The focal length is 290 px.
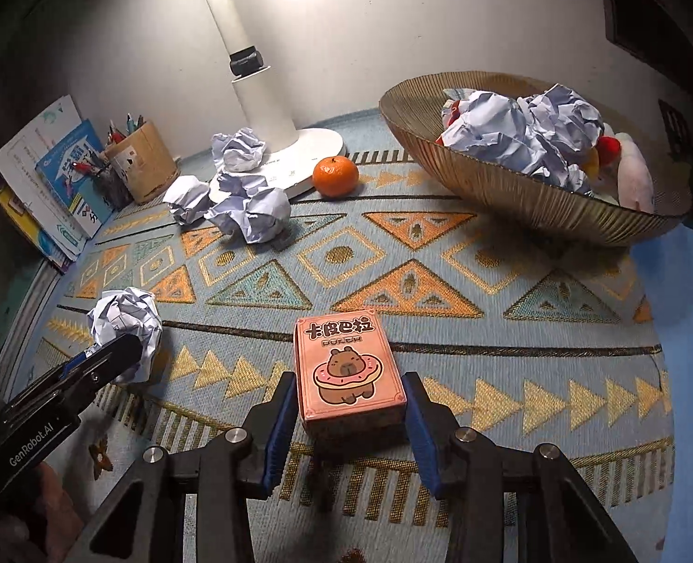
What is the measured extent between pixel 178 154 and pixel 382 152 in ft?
1.21

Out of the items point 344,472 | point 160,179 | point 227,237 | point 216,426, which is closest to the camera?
point 344,472

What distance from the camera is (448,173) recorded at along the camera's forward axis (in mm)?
144

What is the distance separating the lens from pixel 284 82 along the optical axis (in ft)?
0.98

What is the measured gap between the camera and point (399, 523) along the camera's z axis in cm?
9.0

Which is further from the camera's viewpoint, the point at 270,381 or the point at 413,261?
the point at 413,261

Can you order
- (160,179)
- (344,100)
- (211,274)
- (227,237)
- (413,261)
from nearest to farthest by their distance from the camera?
(413,261), (211,274), (227,237), (344,100), (160,179)

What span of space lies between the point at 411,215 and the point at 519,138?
0.330 feet

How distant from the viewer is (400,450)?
11.2 cm

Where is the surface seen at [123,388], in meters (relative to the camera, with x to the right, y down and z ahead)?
(-0.177, 0.080, 0.164)

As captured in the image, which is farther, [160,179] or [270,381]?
[160,179]

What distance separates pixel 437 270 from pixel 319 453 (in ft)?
0.41

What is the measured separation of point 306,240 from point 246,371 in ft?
0.35

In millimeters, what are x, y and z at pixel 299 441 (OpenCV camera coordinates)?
(-23, 77, 123)

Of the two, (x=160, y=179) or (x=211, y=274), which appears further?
(x=160, y=179)

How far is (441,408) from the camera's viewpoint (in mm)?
88

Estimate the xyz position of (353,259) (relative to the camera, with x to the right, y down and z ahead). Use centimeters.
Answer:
(0.4, -1.5, 19.0)

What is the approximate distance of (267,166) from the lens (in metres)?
0.28

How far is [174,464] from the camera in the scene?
60 millimetres

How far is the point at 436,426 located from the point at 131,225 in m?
0.47

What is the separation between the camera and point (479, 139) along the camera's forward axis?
127mm

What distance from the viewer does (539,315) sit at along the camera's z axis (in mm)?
136

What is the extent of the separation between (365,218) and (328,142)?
12.7 cm
